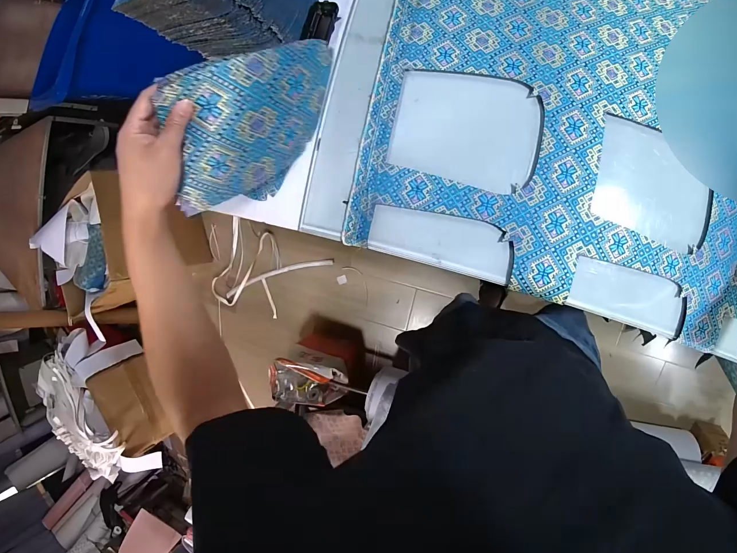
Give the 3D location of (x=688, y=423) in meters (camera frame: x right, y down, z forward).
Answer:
(1.501, 0.668, 1.029)

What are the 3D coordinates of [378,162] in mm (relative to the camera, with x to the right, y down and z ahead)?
(14, -171, 513)

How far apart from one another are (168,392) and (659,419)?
1832mm

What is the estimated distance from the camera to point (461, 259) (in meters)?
0.507

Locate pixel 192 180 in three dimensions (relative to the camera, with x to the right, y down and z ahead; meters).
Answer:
(-0.197, -0.108, 0.351)

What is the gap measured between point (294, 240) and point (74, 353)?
151.9 cm

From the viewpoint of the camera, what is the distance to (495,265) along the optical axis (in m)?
0.491

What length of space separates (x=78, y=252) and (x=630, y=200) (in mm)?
2322

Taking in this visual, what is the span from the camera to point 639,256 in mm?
406

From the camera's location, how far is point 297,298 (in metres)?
1.627

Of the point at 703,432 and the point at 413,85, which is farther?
the point at 703,432

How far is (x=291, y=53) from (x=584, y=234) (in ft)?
1.444

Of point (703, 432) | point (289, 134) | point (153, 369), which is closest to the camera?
point (153, 369)

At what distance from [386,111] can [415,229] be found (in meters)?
0.188

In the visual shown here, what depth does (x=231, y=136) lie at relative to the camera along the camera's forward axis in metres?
0.339

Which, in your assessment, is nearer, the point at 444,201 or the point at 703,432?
the point at 444,201

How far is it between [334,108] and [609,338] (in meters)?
1.303

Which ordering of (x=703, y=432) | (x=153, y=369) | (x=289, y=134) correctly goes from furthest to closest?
1. (x=703, y=432)
2. (x=289, y=134)
3. (x=153, y=369)

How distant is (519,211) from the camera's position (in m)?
0.458

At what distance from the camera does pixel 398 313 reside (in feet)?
4.923

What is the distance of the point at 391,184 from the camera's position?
51.1 centimetres

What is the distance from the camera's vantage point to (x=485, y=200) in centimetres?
47.2

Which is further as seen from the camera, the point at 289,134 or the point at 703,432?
the point at 703,432
